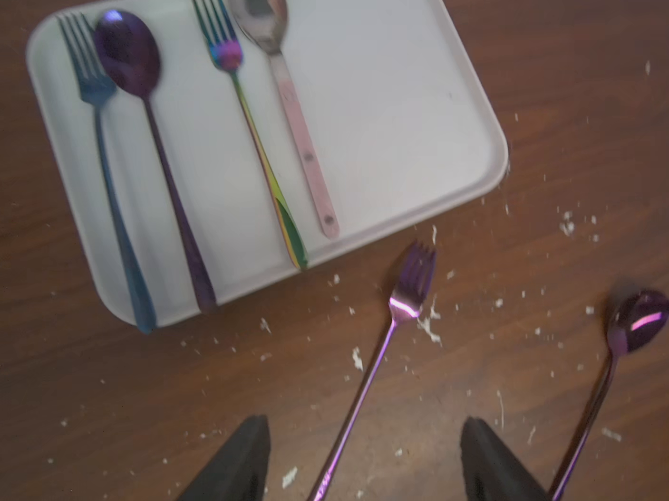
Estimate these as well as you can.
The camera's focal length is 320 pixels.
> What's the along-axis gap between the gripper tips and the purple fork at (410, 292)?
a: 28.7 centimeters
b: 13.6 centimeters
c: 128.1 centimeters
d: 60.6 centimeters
b
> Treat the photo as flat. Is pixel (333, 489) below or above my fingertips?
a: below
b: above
a
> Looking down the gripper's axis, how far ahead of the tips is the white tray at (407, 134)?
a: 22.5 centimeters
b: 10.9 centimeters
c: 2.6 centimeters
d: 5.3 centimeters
a
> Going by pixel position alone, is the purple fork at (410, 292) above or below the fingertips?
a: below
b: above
b
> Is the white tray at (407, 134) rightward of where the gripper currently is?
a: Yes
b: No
a
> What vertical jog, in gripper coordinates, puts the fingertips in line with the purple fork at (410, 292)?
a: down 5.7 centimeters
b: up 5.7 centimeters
a
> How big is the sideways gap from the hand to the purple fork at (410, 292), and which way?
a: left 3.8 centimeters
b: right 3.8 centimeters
b
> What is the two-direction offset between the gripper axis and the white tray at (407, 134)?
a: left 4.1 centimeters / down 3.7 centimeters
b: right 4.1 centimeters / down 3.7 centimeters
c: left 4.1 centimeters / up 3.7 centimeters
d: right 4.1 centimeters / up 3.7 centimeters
d
